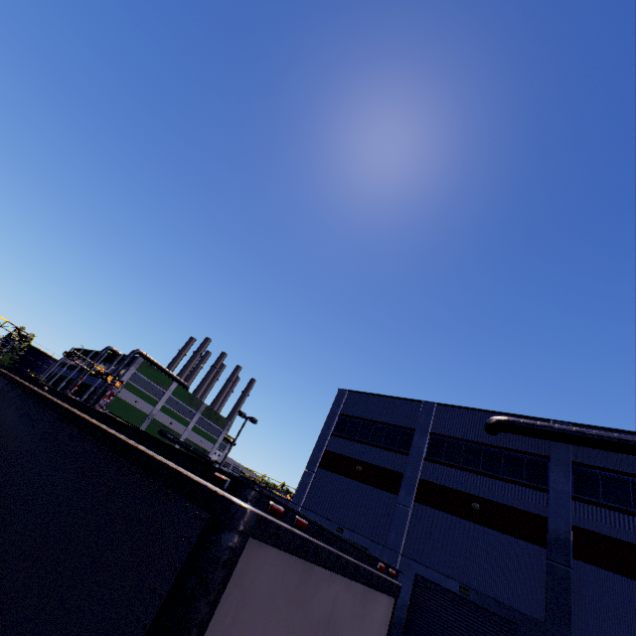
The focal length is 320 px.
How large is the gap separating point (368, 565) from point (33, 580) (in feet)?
8.16

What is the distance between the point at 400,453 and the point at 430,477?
258cm

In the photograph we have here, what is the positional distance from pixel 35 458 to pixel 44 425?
0.60 metres

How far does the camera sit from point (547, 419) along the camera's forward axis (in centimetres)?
1970

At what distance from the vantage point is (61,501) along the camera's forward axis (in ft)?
8.52

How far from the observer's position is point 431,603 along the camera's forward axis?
1716 centimetres

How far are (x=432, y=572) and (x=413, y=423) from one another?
889 cm

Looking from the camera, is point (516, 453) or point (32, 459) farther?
point (516, 453)

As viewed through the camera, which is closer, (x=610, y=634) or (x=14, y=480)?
(x=14, y=480)

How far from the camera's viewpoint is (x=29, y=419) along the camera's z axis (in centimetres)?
423

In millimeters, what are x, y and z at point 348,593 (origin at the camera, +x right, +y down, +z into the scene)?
(238, 2168, 2500)

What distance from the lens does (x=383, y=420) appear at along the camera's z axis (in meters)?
25.5

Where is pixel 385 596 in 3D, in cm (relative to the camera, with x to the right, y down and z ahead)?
(62, 259, 296)

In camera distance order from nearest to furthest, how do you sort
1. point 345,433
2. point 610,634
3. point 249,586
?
point 249,586, point 610,634, point 345,433

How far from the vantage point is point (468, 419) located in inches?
875

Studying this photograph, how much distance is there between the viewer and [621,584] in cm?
1422

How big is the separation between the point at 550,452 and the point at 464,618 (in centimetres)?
989

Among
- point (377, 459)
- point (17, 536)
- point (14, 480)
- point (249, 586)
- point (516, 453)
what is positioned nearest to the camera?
point (249, 586)

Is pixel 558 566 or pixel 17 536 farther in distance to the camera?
pixel 558 566

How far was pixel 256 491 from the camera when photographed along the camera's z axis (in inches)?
73.7

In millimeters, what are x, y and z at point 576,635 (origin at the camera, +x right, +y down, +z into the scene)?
(11321, 13885, 13906)

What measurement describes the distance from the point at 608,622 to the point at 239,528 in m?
21.4

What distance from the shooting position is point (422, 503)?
66.3 feet
